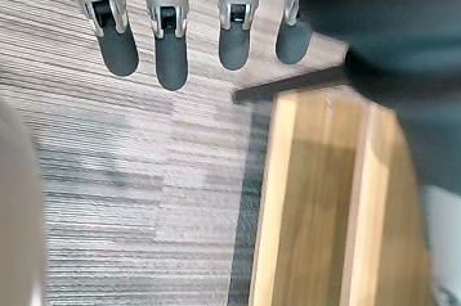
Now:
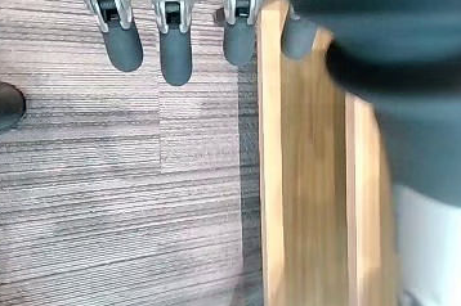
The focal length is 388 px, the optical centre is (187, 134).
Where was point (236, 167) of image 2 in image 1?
[230, 246]
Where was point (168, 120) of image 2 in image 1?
[170, 188]
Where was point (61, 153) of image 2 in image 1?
[58, 206]
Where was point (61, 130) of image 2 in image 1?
[62, 183]
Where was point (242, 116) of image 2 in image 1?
[245, 194]
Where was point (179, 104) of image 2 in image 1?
[184, 174]
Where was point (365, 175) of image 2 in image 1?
[362, 292]
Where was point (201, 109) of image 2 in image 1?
[205, 182]
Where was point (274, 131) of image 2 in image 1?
[275, 220]
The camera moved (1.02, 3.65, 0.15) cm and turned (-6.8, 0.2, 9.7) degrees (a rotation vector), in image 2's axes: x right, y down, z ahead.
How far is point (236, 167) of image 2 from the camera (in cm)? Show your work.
Match in image 1: (230, 246)
Lens distortion: small
With the camera's turn undone = (230, 246) rotated by (6.8, -0.2, -9.7) degrees = (242, 189)
Shift in y = 189 - 167 = 22 px
Pixels from centre = 189 - 134 = 55 px
Depth = (focal length * move down - pixels from centre * move ahead) / shift = (388 * 3.65 - 55 * 0.15) / 22 = (1416.2 - 8.25) / 22 = 1407.95 / 22 = 64.0 cm
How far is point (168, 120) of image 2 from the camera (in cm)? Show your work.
Match in image 1: (170, 188)
Lens distortion: small
With the camera's turn undone = (170, 188) rotated by (6.8, -0.2, -9.7) degrees = (174, 144)
Shift in y = 144 - 120 = 24 px
Pixels from centre = 144 - 134 = 10 px
Depth = (focal length * move down - pixels from centre * move ahead) / shift = (388 * 3.65 - 10 * 0.15) / 24 = (1416.2 - 1.5) / 24 = 1414.7 / 24 = 58.9 cm
